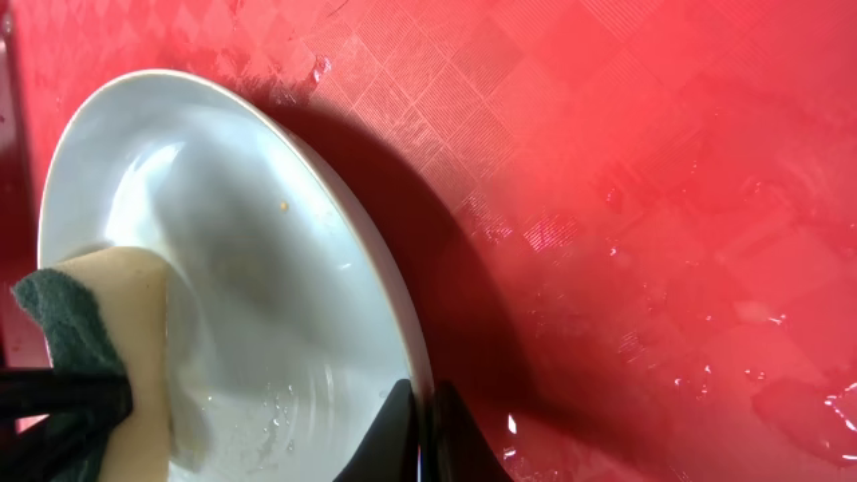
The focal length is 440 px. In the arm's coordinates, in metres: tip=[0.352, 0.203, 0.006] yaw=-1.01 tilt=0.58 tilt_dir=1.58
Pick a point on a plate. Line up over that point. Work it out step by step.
Plate: at (182, 180)
Spot straight below the gripper: (448, 377)
Error right in the picture ≈ -0.097 m
Error up in the picture ≈ 0.047 m
Picture right, in the arm's axes = (cos(yaw), sin(yaw)) = (cos(-1.01), sin(-1.01)) = (0.532, -0.847)
Picture up, in the arm's axes = (-sin(yaw), cos(yaw)) = (0.847, 0.532)
Move = error right × picture right + error up × picture up = -0.097 × (0.532, -0.847) + 0.047 × (0.847, 0.532) = (-0.012, 0.107) m
Goal = tip + move = (0.352, 0.203) + (-0.012, 0.107) = (0.340, 0.310) m
Distance to move = √((-0.012)² + 0.107²) = 0.108 m
Lined up before the move (within 0.02 m)? 0.108 ≥ 0.02, so no
